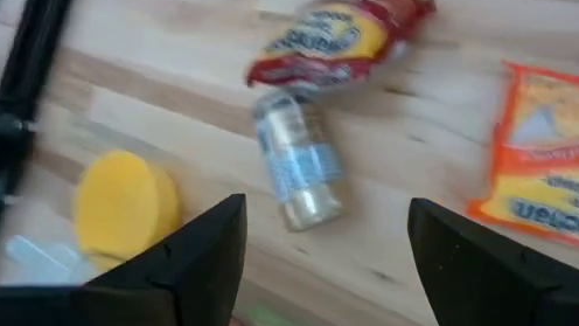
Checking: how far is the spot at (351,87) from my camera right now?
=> 34.4 cm
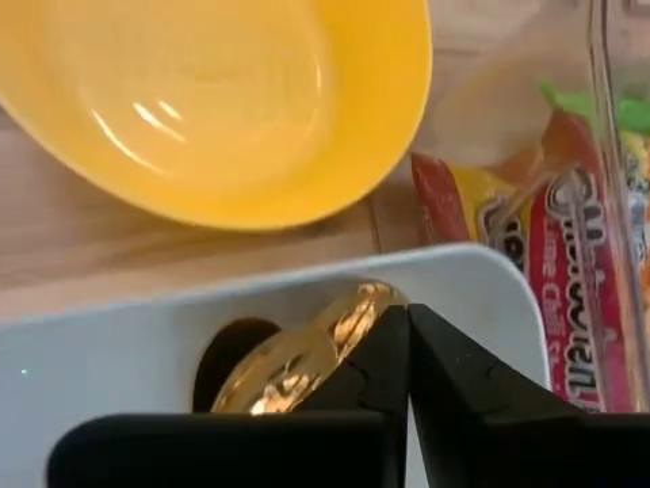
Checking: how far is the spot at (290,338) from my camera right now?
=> 13.2 cm
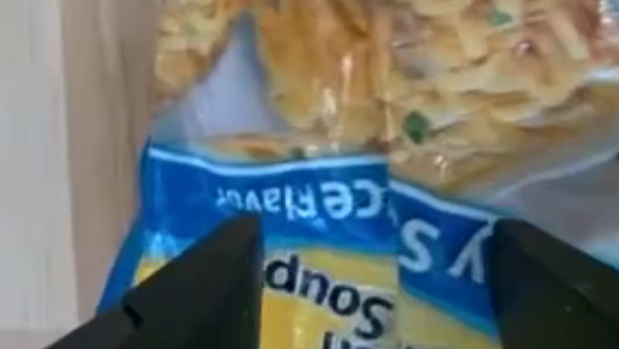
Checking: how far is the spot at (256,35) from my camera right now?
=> 13.1 cm
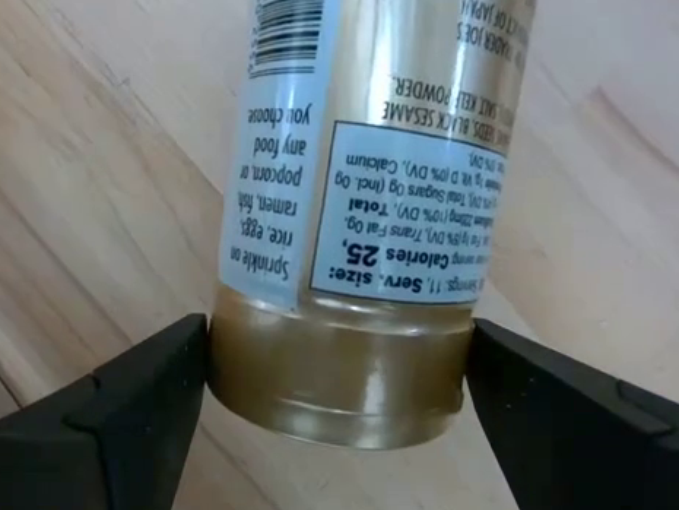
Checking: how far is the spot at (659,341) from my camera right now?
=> 13.4 cm
